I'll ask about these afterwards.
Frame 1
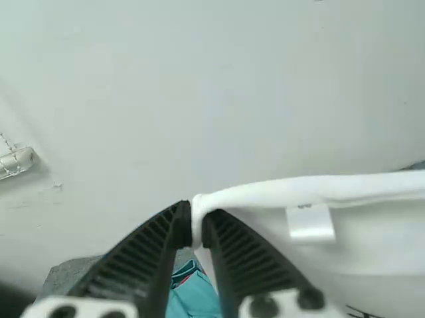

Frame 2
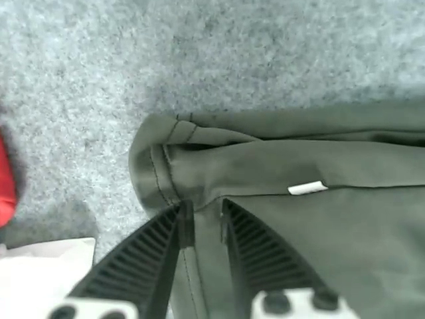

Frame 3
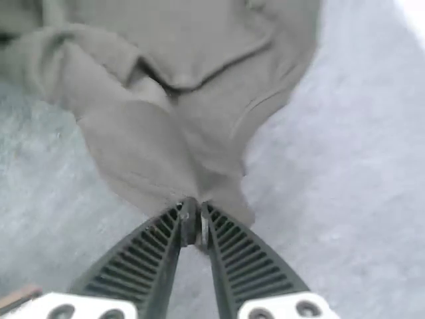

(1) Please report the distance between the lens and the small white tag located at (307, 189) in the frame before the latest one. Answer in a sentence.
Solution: The small white tag located at (307, 189) in the frame before the latest one sits 6 inches from the camera.
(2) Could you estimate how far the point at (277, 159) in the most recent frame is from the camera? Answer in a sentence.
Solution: The range from the camera to the point at (277, 159) in the most recent frame is 13 inches.
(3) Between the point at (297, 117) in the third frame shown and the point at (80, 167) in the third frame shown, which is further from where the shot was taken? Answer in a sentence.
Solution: Between the point at (80, 167) in the third frame shown and the point at (297, 117) in the third frame shown, the object deeper in the scene is the point at (297, 117) in the third frame shown.
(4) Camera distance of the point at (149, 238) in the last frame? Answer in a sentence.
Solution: The distance between the lens and the point at (149, 238) in the last frame is 3 inches.
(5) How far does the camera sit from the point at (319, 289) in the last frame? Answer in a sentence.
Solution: Measured from the camera, the point at (319, 289) in the last frame is 14 inches away.
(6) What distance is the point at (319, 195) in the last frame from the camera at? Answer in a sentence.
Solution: The range from the camera to the point at (319, 195) in the last frame is 14 inches.
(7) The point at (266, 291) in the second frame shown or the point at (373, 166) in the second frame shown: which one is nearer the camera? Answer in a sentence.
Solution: Comparing the point at (266, 291) in the second frame shown and the point at (373, 166) in the second frame shown, the smaller distance from the camera belongs to the point at (266, 291) in the second frame shown.
